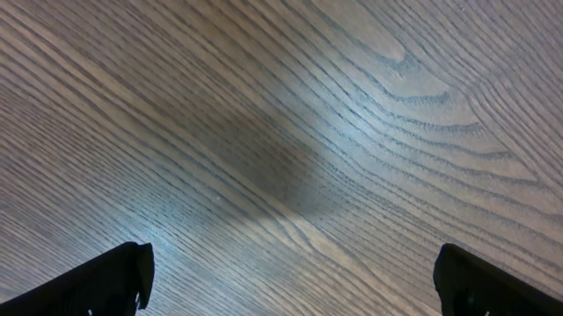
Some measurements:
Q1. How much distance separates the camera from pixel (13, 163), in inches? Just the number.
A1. 6.9

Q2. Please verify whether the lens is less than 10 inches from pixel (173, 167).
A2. yes

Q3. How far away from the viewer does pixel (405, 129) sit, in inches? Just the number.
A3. 7.3

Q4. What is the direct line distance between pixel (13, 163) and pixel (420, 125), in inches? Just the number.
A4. 10.1

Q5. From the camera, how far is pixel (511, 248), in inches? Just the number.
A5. 8.3

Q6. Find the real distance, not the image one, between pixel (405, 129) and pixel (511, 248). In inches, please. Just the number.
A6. 5.0

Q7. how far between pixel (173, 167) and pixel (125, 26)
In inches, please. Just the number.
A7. 3.4

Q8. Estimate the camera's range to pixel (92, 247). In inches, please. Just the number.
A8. 7.5

